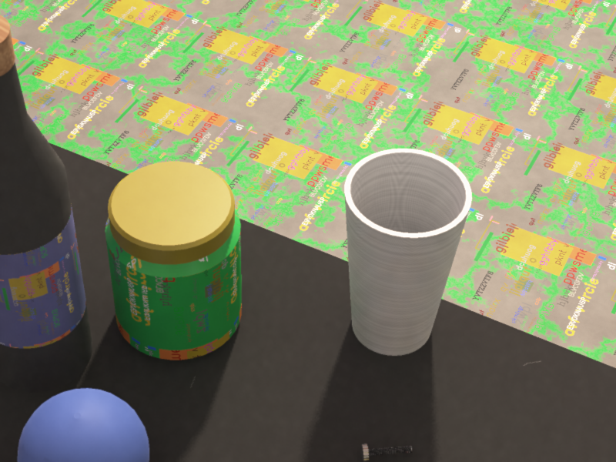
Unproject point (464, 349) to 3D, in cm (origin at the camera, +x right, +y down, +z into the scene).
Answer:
(9.3, 7.0, 73.0)

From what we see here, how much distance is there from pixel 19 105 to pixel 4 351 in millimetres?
161

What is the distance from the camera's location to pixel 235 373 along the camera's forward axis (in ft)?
2.336

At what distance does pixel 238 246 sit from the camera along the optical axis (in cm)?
68.3

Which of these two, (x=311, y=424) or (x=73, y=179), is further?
(x=73, y=179)

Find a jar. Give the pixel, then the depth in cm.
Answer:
(175,259), 65.3 cm

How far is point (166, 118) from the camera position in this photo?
204.3 cm

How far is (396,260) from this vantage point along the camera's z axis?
0.654 metres

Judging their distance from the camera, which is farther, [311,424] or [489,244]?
[489,244]

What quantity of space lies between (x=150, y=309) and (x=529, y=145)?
142.8 cm

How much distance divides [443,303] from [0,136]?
301mm

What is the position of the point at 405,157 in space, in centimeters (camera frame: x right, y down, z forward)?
(5.4, -4.1, 68.5)

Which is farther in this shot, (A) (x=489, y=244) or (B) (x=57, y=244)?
(A) (x=489, y=244)

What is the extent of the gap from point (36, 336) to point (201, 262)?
0.320 ft

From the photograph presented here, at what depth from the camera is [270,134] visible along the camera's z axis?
2.023 meters

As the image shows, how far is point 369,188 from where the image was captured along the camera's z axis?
690mm

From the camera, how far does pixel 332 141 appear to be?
2016 millimetres

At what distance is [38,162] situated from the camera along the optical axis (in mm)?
599
